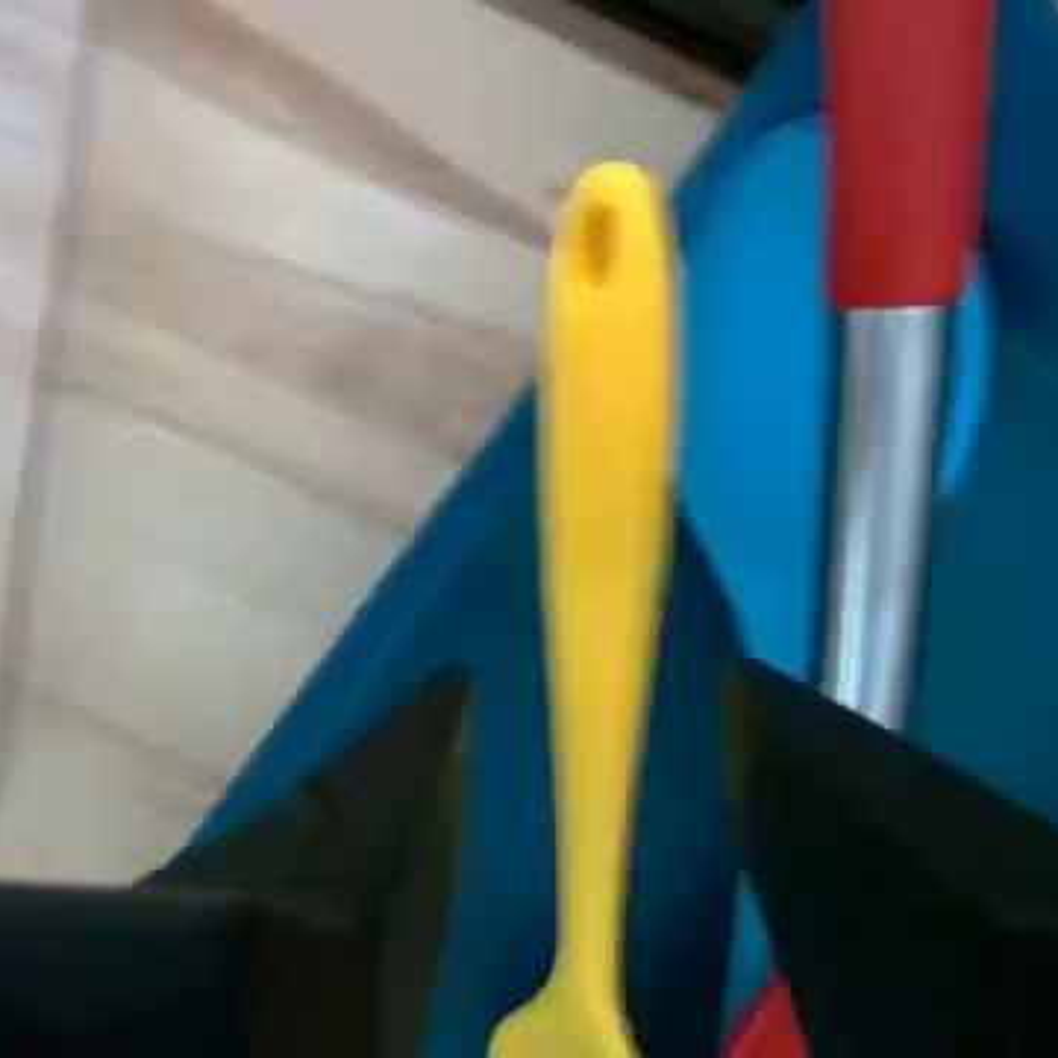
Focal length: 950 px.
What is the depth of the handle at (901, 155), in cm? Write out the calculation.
True size ≈ 2.1 cm
Opposite edges: (836, 155), (983, 155)
Size in pixels = 983 - 836 = 147 px
Distance = focal length * true size / size in pixels = 950 * 2.1 / 147 = 13.6 cm
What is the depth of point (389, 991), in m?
0.065
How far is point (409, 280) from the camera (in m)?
0.196
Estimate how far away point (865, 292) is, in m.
0.137
